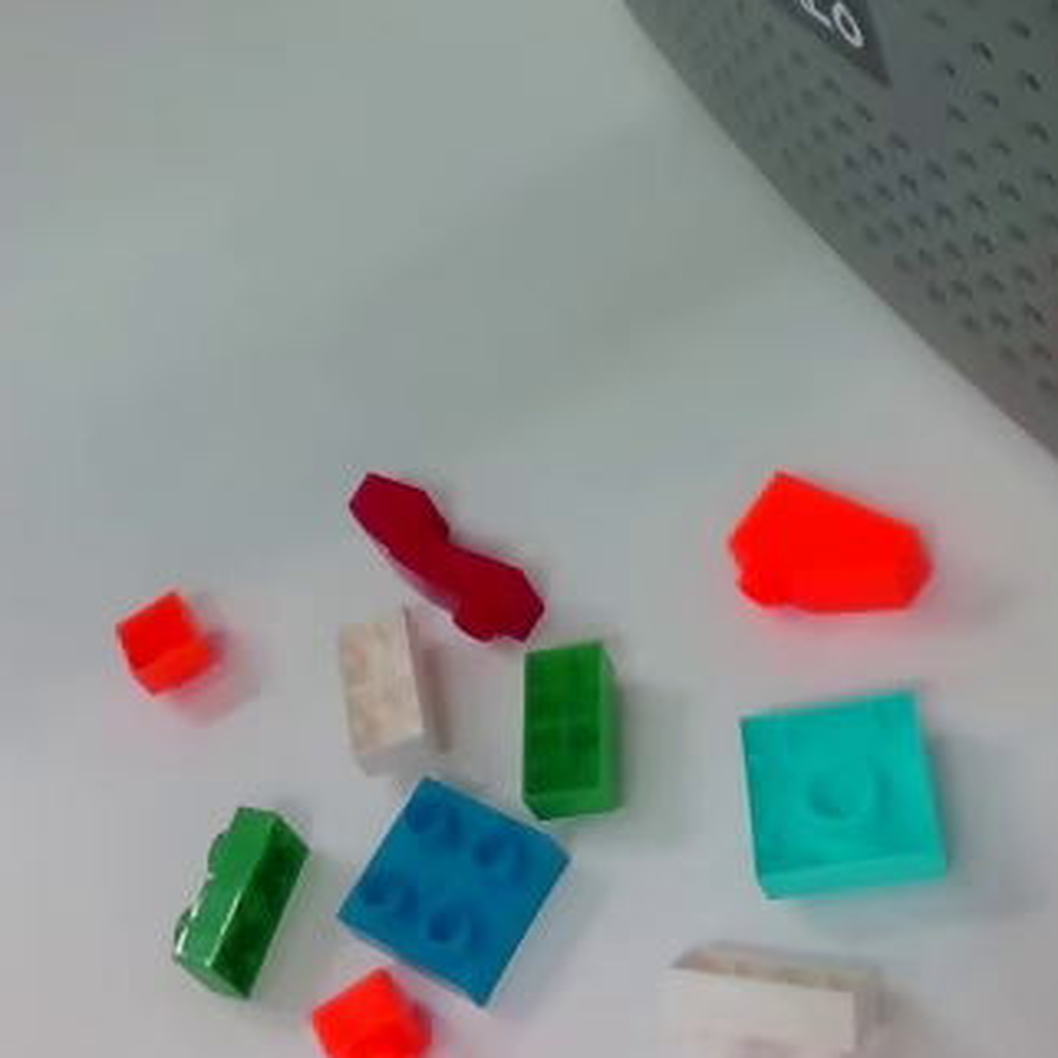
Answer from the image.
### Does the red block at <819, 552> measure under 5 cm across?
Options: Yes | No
Yes

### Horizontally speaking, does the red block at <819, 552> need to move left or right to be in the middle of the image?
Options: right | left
left

